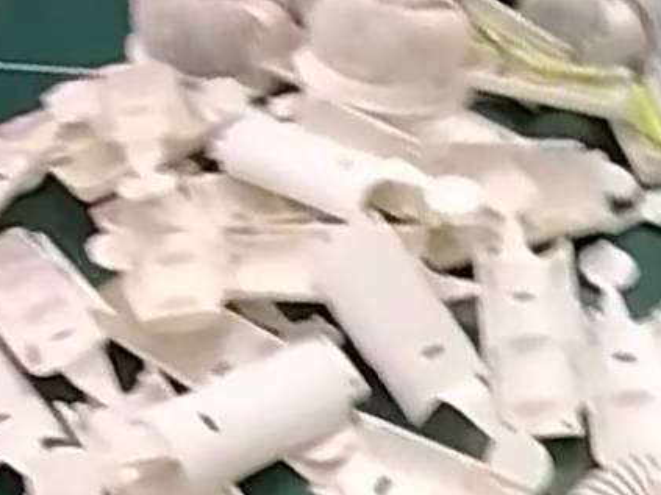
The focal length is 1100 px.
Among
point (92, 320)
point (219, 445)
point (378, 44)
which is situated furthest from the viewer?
point (378, 44)

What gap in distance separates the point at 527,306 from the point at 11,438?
214mm

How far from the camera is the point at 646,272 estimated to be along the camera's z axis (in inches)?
20.04

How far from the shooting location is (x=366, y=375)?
1.501 feet

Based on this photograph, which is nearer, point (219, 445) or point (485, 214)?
point (219, 445)

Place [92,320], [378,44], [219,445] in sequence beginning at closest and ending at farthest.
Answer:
[219,445]
[92,320]
[378,44]

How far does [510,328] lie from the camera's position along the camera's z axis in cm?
45.8

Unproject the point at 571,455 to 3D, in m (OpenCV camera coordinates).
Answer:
(0.096, 0.083, 0.430)

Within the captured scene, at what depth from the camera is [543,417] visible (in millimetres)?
439

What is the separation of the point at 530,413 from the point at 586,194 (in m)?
0.119

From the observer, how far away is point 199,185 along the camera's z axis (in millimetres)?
515

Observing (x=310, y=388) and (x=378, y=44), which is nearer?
(x=310, y=388)

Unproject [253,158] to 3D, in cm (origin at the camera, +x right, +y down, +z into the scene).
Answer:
(-3.4, -4.0, 51.7)

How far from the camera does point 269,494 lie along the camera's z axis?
41.4 cm

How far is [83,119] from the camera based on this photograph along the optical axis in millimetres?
573

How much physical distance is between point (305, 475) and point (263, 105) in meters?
0.236

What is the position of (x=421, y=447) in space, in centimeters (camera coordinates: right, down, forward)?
(3.5, 7.7, 42.1)

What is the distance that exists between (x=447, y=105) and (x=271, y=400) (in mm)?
196

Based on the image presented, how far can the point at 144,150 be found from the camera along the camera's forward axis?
521 mm

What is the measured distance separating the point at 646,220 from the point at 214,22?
0.805 ft

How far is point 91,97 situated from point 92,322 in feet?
0.490

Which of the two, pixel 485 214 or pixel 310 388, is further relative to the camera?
pixel 485 214

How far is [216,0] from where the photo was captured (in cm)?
60.1
